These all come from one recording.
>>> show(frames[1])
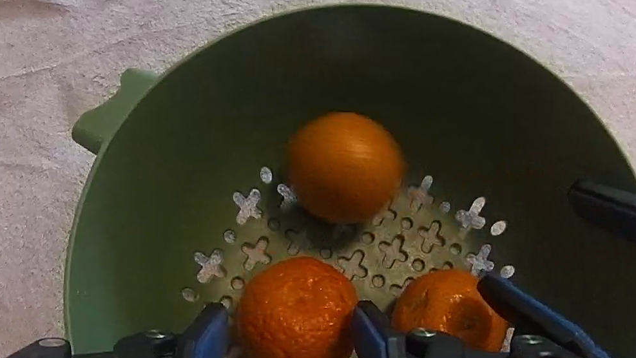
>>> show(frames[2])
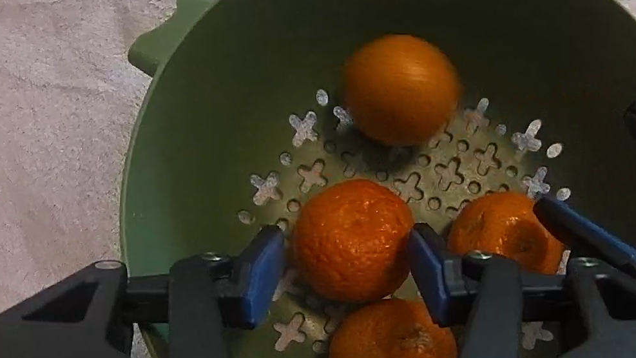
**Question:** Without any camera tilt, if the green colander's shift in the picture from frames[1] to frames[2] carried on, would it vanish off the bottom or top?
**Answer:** Top

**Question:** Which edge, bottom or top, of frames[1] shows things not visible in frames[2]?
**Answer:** Top

